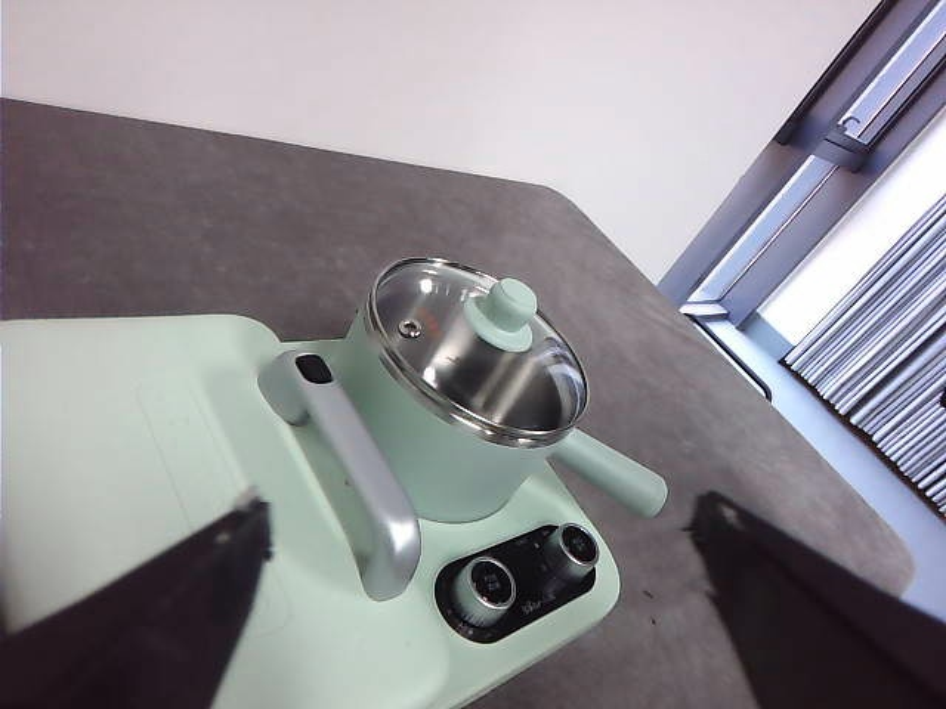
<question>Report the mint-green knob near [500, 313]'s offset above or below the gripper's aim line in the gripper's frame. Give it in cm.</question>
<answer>It's 4.7 cm down.</answer>
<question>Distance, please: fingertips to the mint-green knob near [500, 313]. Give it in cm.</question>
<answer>Estimated at 28.5 cm.</answer>
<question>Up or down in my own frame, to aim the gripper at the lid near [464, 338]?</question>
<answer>It's down.</answer>
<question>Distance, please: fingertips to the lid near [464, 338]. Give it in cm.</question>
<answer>Estimated at 28.0 cm.</answer>
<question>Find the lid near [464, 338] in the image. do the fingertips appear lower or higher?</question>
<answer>In the image, the fingertips appear lower than the lid near [464, 338].</answer>
